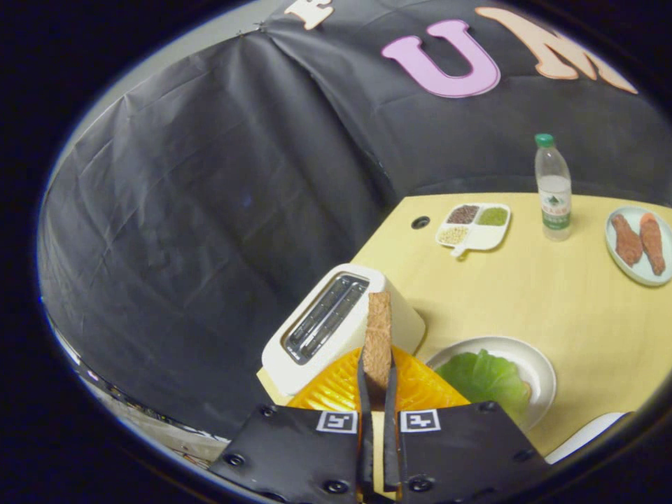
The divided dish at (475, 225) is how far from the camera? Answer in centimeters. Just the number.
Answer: 42.7
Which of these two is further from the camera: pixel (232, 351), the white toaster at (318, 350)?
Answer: pixel (232, 351)
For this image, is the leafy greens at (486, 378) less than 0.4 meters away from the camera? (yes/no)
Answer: yes
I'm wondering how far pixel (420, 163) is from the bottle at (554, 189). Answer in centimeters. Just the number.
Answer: 52.6
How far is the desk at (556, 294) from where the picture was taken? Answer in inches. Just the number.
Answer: 8.8
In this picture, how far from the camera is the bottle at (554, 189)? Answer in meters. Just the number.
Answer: 0.220
